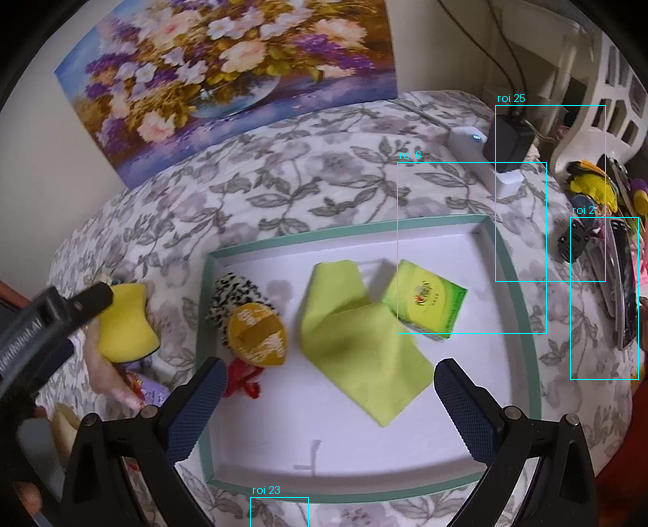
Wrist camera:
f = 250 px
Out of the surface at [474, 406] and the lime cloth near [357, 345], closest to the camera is the surface at [474, 406].
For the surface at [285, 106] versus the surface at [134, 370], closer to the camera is the surface at [134, 370].
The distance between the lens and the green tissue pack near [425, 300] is nineteen centimetres.
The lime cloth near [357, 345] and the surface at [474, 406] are twelve centimetres apart.
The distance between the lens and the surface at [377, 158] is twenty-nine centimetres.
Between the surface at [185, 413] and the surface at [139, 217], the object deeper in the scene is the surface at [139, 217].
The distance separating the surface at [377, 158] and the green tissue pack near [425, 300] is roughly twenty-one centimetres.
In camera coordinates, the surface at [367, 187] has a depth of twenty-seven centimetres.
